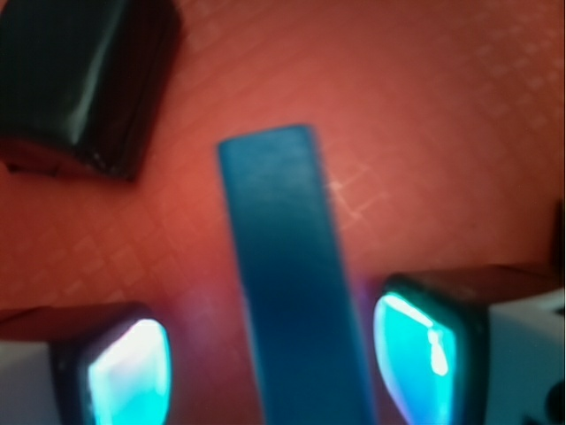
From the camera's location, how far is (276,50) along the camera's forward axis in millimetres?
77

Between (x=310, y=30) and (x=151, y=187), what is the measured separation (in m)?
0.060

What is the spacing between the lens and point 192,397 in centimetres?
7.0

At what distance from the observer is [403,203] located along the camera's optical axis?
7.0 centimetres

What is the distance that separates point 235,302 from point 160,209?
0.100ft

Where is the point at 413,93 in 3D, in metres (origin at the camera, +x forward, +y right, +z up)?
(0.073, 0.037, 0.032)

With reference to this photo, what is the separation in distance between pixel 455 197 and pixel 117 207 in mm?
86

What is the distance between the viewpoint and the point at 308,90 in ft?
0.248

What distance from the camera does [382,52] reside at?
0.075 metres

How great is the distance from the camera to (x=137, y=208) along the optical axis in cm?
7.5

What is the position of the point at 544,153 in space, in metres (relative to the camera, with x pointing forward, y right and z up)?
(0.068, 0.071, 0.016)

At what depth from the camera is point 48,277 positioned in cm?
7.5

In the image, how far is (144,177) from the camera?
2.98 inches

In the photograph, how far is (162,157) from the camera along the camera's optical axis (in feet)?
0.250

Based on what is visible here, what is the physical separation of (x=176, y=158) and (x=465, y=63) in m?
0.081

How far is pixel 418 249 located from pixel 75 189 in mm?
90

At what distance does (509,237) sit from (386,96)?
0.153 feet

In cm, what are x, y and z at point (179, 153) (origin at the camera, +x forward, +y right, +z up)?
(7.6, -2.3, 1.7)
